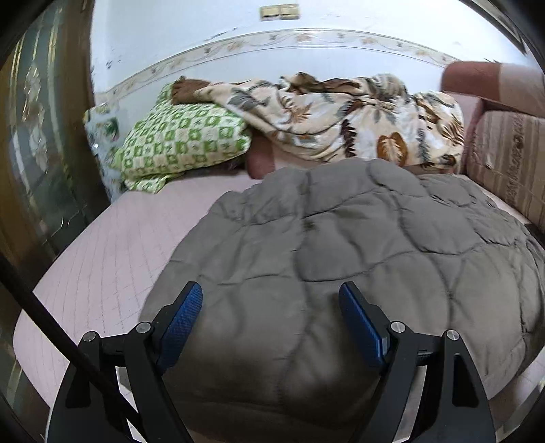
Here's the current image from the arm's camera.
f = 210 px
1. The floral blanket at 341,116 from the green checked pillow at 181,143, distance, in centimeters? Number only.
50
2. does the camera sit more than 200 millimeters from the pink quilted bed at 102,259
yep
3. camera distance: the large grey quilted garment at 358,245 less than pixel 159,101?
yep
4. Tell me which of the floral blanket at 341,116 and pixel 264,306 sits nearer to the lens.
pixel 264,306
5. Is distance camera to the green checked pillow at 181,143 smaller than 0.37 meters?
nope
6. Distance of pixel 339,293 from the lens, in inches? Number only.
4
